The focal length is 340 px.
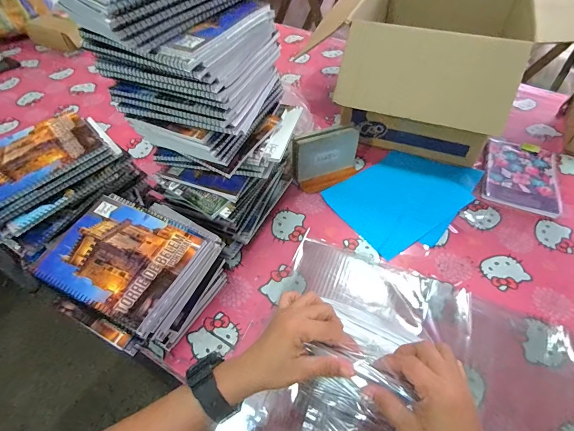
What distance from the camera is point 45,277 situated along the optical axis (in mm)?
456

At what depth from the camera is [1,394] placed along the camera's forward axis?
132.3 centimetres

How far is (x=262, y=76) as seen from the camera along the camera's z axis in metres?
0.488

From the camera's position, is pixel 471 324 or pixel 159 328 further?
pixel 471 324

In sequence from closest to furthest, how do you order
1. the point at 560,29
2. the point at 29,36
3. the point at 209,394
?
the point at 209,394 < the point at 560,29 < the point at 29,36

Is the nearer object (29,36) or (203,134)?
(203,134)

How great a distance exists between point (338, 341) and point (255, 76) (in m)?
0.357

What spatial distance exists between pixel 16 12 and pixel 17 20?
3.9 cm

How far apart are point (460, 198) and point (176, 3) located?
0.664 meters

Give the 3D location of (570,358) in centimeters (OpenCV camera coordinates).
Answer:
(44.9, 22.6, 52.9)

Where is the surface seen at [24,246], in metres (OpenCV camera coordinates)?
(-0.406, 0.048, 0.526)

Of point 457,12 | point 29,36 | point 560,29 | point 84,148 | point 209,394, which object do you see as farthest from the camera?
point 29,36

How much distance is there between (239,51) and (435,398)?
425 mm

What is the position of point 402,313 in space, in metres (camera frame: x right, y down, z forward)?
(0.203, 0.171, 0.589)

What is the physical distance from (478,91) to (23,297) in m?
1.808

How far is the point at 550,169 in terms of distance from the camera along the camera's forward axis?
807mm

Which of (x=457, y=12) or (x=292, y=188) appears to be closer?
(x=292, y=188)

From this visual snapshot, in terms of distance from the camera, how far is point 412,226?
714mm

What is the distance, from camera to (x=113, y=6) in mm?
334

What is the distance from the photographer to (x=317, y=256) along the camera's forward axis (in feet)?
2.183

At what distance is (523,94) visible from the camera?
102.9 cm

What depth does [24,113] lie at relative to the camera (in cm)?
106.0

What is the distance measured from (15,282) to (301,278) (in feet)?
4.725
